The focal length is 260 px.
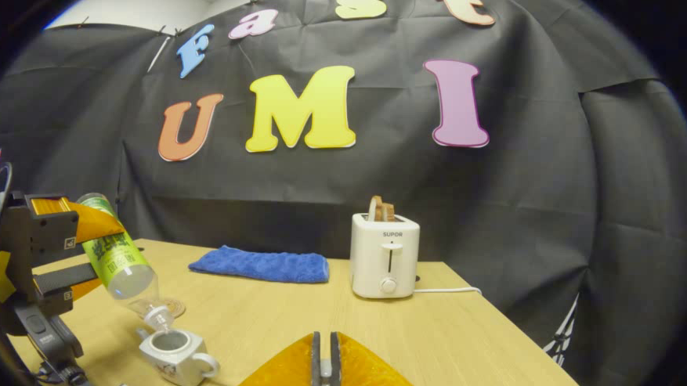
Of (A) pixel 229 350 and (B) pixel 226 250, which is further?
(B) pixel 226 250

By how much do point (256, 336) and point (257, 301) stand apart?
4.74 inches

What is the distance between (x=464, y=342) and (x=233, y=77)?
105.7cm

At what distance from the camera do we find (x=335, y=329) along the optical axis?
0.319m

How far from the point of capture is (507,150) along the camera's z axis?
54.4 centimetres

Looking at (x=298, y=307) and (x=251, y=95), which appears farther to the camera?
(x=251, y=95)

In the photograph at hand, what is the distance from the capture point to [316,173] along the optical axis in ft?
2.233

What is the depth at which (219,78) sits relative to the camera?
782 mm

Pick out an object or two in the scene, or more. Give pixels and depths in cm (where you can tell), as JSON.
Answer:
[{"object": "open teapot", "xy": [176, 353], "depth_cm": 14.0}, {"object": "toaster", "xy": [385, 254], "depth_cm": 42.7}, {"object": "tilted water bottle", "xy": [122, 265]}]

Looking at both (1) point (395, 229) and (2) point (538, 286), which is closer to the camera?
(1) point (395, 229)

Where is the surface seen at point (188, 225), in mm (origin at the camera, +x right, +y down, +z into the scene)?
(-538, 111, 740)

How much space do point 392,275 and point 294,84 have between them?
0.676 m

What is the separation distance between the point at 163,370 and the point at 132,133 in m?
1.157

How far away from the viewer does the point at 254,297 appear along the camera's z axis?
0.408 metres

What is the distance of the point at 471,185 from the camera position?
1.921ft

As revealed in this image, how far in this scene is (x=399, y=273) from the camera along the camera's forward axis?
0.426 meters

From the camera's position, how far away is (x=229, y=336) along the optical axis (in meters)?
0.267

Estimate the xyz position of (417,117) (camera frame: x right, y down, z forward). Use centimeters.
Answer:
(19.4, -22.7, 60.9)
